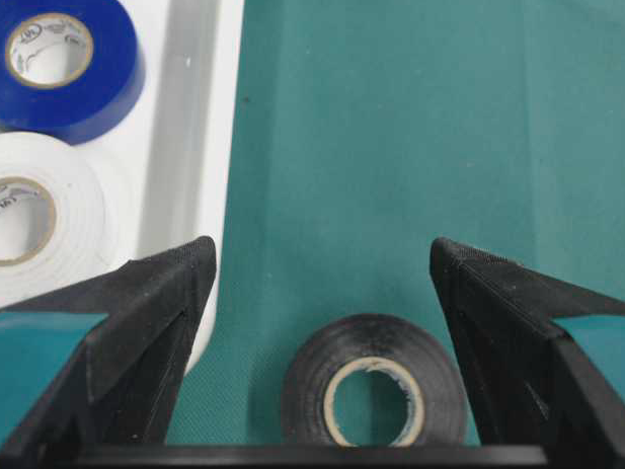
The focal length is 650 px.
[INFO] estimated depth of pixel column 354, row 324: 9.7 in
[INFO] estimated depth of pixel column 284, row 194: 11.0 in
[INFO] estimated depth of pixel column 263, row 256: 10.6 in
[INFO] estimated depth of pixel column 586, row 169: 11.3 in
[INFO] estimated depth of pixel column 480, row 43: 12.0 in
